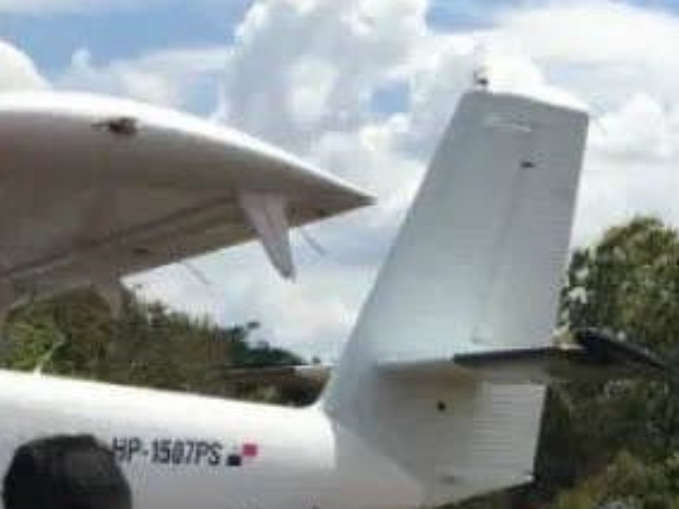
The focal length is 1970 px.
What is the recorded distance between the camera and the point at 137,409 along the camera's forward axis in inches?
682

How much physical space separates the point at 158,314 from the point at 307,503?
2619 centimetres

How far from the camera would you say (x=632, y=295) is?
35153 millimetres

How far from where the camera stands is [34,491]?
11.9 feet

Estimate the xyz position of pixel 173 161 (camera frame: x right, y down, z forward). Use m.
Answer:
(-0.61, -0.34, 7.32)

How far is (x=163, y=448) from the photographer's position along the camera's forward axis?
1731 centimetres

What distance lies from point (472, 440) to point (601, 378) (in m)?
2.84

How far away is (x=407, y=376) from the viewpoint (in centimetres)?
1825

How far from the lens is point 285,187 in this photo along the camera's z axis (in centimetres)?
755

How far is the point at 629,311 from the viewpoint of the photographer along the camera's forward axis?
34.8 metres

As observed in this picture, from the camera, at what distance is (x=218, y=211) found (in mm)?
8559

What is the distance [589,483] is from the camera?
31236 mm

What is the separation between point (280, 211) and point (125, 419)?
386 inches

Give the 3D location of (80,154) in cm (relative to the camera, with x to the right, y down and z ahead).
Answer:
(-95, -37, 729)

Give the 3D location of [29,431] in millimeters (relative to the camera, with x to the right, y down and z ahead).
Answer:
(-2576, 1474, 16419)

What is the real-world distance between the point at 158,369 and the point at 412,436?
2141 centimetres
